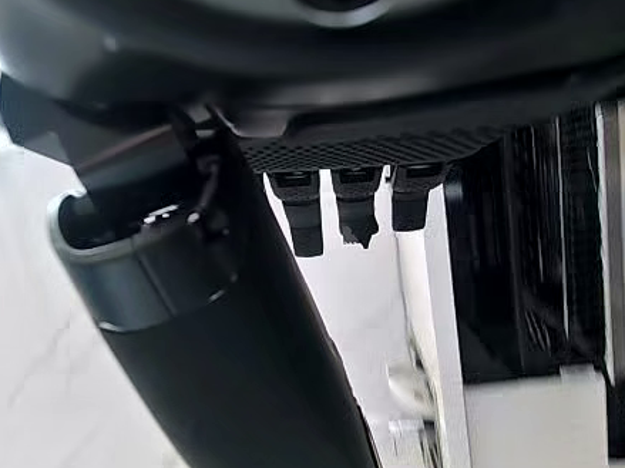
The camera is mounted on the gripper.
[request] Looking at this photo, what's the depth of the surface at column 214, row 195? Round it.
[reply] From the viewpoint of this photo, the surface at column 214, row 195 is 6 cm away.
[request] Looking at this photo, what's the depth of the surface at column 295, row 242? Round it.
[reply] From the viewpoint of this photo, the surface at column 295, row 242 is 18 cm away.
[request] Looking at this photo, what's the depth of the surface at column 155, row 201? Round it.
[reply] From the viewpoint of this photo, the surface at column 155, row 201 is 6 cm away.
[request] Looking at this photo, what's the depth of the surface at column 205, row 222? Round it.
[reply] From the viewpoint of this photo, the surface at column 205, row 222 is 6 cm away.
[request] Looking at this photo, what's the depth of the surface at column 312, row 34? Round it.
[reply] From the viewpoint of this photo, the surface at column 312, row 34 is 5 cm away.
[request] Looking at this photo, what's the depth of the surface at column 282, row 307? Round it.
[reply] From the viewpoint of this photo, the surface at column 282, row 307 is 7 cm away.
